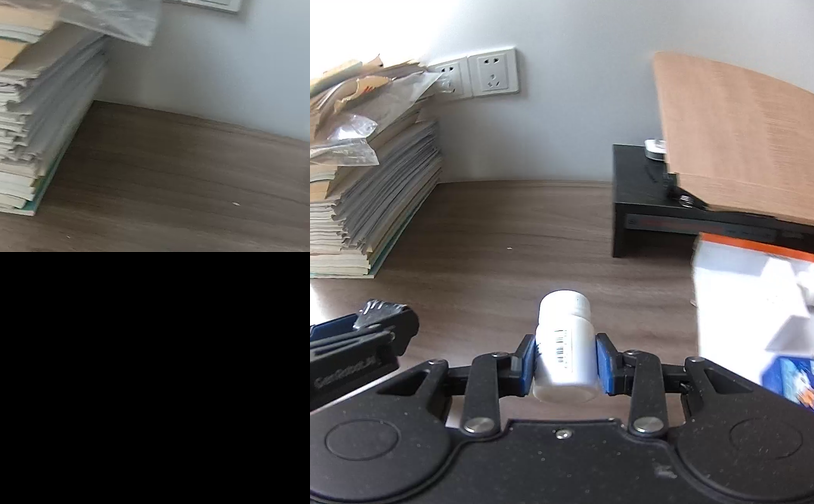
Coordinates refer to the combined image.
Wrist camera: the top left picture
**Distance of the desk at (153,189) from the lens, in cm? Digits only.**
35.4

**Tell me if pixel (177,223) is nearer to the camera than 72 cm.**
Yes.

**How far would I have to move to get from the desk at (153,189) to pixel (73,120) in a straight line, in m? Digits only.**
0.113

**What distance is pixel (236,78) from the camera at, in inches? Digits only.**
20.0

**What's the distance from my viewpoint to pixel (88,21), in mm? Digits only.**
217

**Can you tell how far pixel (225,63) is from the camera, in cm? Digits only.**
50.5

